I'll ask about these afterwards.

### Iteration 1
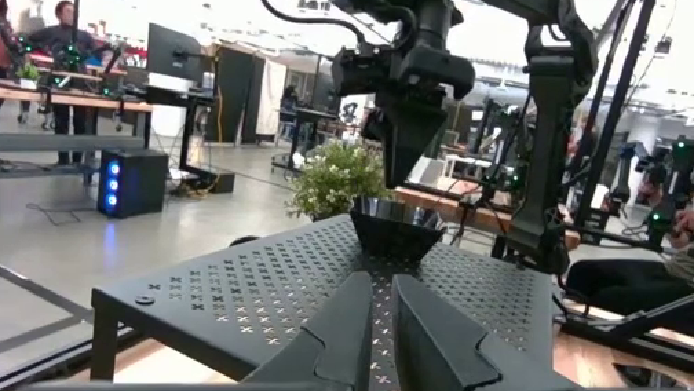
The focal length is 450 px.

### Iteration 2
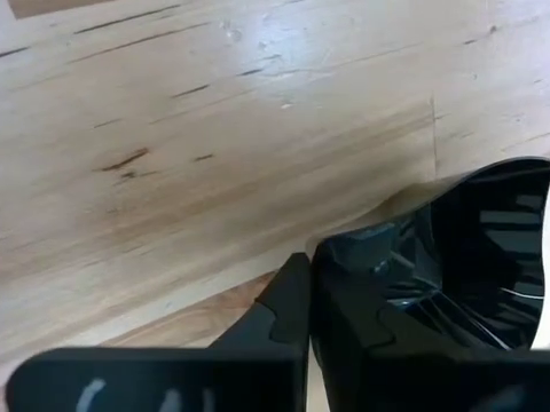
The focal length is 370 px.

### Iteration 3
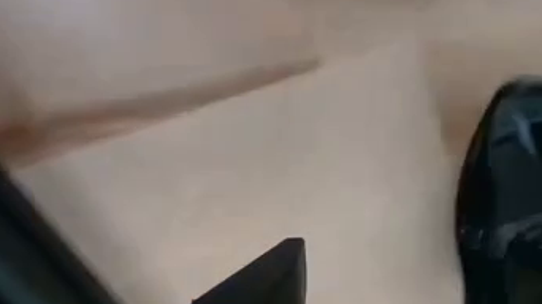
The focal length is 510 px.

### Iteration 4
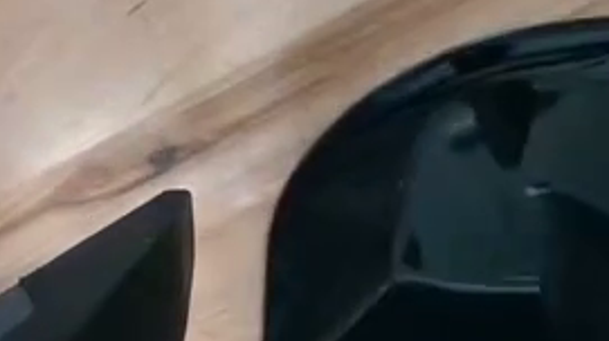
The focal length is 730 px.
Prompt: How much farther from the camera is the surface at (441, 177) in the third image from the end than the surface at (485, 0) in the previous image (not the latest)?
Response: 3.5 centimetres


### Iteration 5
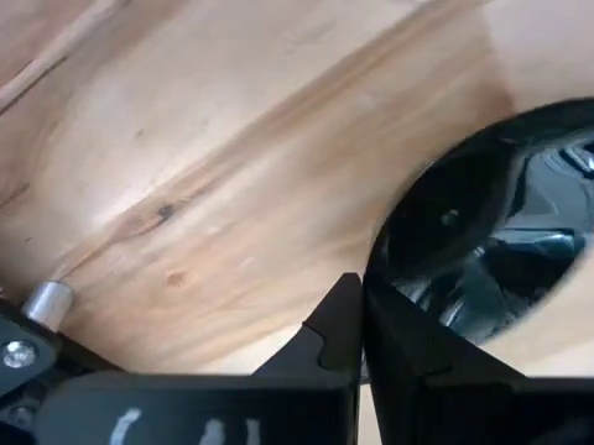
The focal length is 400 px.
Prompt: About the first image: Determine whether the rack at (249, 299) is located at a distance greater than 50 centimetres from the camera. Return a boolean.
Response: False


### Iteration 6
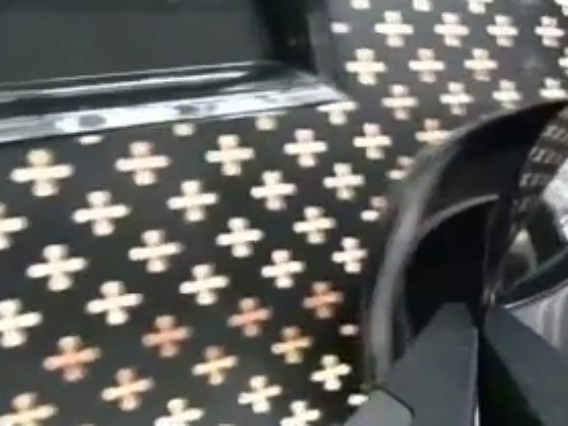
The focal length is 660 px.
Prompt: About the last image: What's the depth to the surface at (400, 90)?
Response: About 14.6 centimetres

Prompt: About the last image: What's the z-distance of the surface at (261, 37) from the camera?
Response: About 11.9 centimetres

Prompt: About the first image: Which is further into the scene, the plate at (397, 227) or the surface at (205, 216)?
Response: The surface at (205, 216)

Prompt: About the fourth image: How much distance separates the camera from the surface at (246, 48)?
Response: About 10.2 centimetres

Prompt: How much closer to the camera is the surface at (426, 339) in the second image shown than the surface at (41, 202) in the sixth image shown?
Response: 5.9 centimetres

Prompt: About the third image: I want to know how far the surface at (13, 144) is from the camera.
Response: About 13.5 centimetres

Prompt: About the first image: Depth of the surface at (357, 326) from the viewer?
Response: About 7.5 centimetres

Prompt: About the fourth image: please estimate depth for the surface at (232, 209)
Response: About 12.1 centimetres

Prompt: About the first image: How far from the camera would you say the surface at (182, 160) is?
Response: About 461.4 centimetres

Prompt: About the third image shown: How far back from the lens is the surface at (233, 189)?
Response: About 13.8 centimetres

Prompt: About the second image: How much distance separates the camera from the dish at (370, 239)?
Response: About 11.7 centimetres

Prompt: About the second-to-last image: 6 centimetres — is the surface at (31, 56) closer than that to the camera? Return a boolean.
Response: False

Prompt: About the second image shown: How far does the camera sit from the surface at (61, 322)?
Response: About 10.4 centimetres

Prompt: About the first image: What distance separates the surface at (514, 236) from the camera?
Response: About 71.4 centimetres

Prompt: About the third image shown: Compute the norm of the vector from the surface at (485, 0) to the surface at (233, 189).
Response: About 7.7 centimetres

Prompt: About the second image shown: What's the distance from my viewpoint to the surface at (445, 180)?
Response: About 14.3 centimetres

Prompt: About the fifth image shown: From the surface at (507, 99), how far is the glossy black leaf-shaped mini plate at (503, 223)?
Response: About 3.6 centimetres

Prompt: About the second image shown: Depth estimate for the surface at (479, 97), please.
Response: About 13.6 centimetres

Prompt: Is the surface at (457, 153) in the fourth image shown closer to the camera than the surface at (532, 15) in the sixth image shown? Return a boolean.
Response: True

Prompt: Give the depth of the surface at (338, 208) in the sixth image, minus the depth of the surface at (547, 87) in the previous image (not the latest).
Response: 3.2 centimetres

